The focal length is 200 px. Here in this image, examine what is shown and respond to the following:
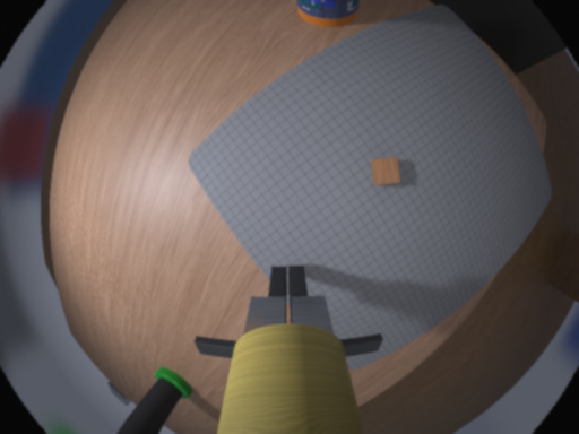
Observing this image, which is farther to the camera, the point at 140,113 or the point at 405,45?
the point at 140,113

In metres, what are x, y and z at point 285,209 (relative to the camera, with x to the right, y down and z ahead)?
(-0.004, -0.007, 0.187)

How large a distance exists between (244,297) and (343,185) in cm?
15.9

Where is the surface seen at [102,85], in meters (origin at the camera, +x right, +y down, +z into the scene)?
(-0.362, -0.255, 0.208)

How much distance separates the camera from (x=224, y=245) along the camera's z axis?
0.674ft

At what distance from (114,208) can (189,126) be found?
0.612 feet

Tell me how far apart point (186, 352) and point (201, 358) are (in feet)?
0.103

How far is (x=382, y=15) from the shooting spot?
13.4cm

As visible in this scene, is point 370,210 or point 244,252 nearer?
point 370,210

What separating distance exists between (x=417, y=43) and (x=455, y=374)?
2.292m

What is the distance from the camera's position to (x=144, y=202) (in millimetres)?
217

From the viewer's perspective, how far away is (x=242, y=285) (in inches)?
8.26

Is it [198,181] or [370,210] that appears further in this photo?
[198,181]

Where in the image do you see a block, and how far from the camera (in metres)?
(386, 171), 0.151 metres

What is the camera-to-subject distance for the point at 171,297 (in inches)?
9.22

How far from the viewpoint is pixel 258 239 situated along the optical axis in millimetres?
196

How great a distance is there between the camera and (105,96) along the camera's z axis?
209 mm

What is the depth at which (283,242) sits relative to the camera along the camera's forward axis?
19.2 centimetres
